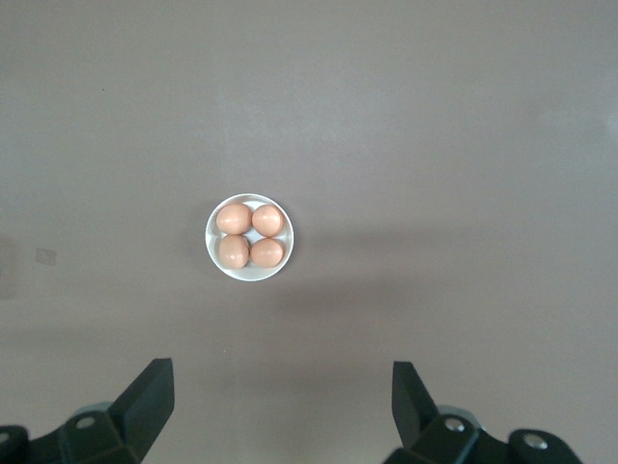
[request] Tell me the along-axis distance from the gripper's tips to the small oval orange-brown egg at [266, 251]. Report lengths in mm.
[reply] 346 millimetres.
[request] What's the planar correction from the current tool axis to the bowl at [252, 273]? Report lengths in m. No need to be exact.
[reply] 0.07 metres left and 0.04 metres down.
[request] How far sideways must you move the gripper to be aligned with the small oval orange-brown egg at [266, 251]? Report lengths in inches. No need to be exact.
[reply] 2 inches left.
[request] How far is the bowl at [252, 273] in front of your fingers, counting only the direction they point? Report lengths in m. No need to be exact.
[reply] 0.36 metres.
